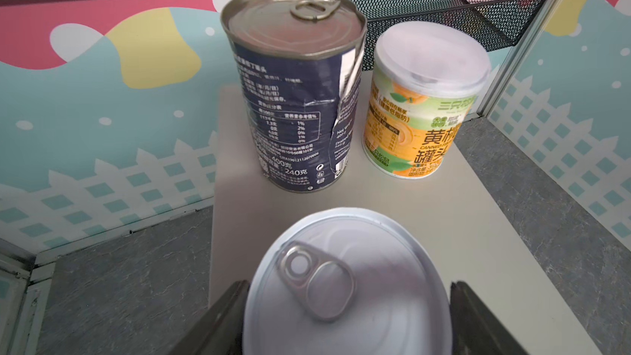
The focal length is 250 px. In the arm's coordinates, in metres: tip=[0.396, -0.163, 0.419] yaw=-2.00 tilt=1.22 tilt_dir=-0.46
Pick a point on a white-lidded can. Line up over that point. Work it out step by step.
White-lidded can: pixel (348, 309)
Where the gripper would land: (347, 300)
Error right in the image: about 0.000 m
Error up in the image: about -0.004 m
Image right, in the arm's axes = (cos(yaw), sin(yaw)) = (cos(-2.00), sin(-2.00)) = (-0.416, -0.909)
Image up, in the arm's axes = (-sin(yaw), cos(yaw)) = (0.909, -0.416)
Move = error right * image right + error up * image up = 0.000 * (-0.416, -0.909) + (-0.004) * (0.909, -0.416) = (-0.004, 0.002) m
Goal = tip + move = (0.396, -0.163) + (-0.004, 0.002) = (0.392, -0.161) m
Distance to move = sqrt((-0.004)^2 + 0.002^2) = 0.004 m
Lined up to begin with (within 0.02 m)? 0.004 < 0.02, so yes
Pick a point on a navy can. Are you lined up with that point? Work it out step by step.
Navy can: pixel (295, 30)
Where the gripper would land: (347, 300)
Error right in the image: about -0.029 m
Error up in the image: about 0.102 m
Image right, in the arm's axes = (cos(yaw), sin(yaw)) = (cos(-2.00), sin(-2.00)) = (-0.416, -0.909)
Image up, in the arm's axes = (-sin(yaw), cos(yaw)) = (0.909, -0.416)
Move = error right * image right + error up * image up = -0.029 * (-0.416, -0.909) + 0.102 * (0.909, -0.416) = (0.105, -0.016) m
Goal = tip + move = (0.396, -0.163) + (0.105, -0.016) = (0.501, -0.179) m
Distance to move = sqrt(0.105^2 + (-0.016)^2) = 0.106 m
Lined up (within 0.02 m)? 0.106 >= 0.02, so no
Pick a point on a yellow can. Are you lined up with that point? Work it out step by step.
Yellow can: pixel (431, 72)
Where the gripper would land: (347, 300)
Error right in the image: about 0.049 m
Error up in the image: about 0.107 m
Image right, in the arm's axes = (cos(yaw), sin(yaw)) = (cos(-2.00), sin(-2.00)) = (-0.416, -0.909)
Image up, in the arm's axes = (-sin(yaw), cos(yaw)) = (0.909, -0.416)
Move = error right * image right + error up * image up = 0.049 * (-0.416, -0.909) + 0.107 * (0.909, -0.416) = (0.077, -0.089) m
Goal = tip + move = (0.396, -0.163) + (0.077, -0.089) = (0.473, -0.252) m
Distance to move = sqrt(0.077^2 + (-0.089)^2) = 0.118 m
Lined up (within 0.02 m)? 0.118 >= 0.02, so no
